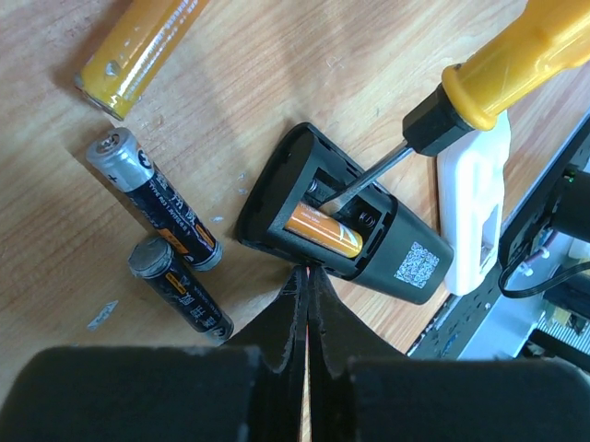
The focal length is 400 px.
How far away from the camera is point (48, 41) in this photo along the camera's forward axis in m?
0.072

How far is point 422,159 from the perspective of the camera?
7.33 inches

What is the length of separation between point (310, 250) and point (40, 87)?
82 millimetres

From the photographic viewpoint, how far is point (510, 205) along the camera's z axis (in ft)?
1.061

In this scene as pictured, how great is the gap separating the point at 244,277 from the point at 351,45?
0.082 meters

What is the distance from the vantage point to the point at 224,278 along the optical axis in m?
0.126

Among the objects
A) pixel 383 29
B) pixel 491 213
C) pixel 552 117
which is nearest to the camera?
pixel 383 29

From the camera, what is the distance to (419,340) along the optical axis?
288mm

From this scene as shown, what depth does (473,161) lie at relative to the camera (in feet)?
0.605

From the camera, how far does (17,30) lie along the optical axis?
0.224ft

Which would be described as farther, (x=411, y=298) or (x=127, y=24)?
(x=411, y=298)

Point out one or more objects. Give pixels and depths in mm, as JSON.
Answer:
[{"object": "white remote", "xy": [475, 212], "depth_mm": 209}, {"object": "black remote control", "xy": [401, 253], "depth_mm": 170}, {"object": "screwdriver", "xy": [539, 46], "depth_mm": 78}, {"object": "table", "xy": [24, 239], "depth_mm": 82}]

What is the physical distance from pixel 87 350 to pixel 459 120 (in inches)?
3.51

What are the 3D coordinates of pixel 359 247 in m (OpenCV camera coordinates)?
(0.024, 0.010, 0.144)

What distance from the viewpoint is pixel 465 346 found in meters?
0.389

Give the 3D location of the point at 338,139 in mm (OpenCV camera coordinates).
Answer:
(15, -28, 137)

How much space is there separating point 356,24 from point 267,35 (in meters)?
0.035

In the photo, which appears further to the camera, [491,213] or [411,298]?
[491,213]
